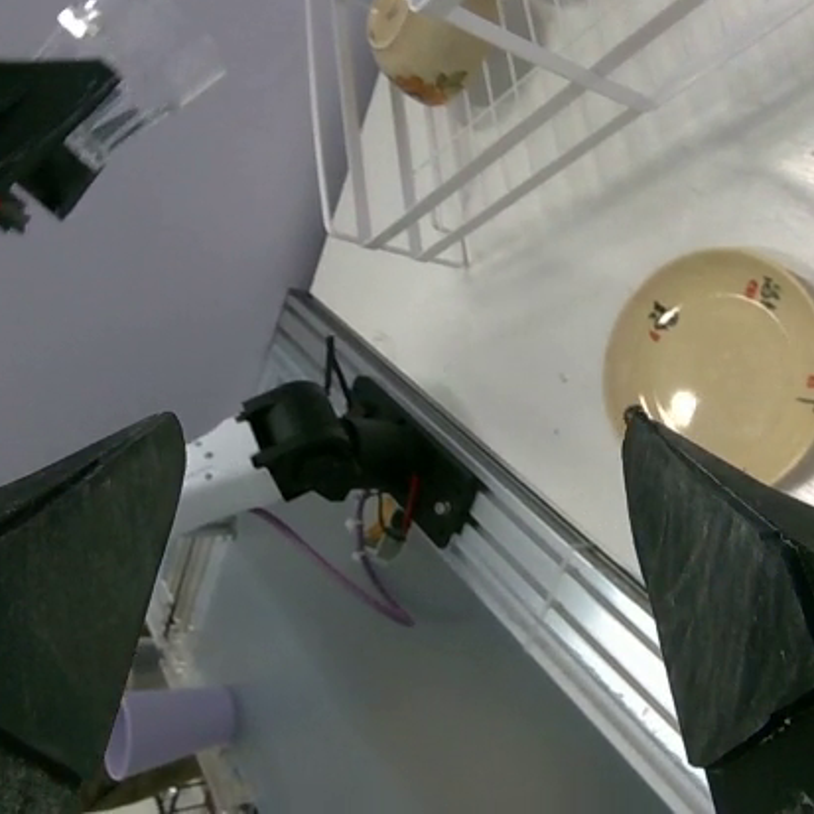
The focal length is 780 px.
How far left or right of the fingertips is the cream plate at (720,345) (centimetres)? 18.1 right
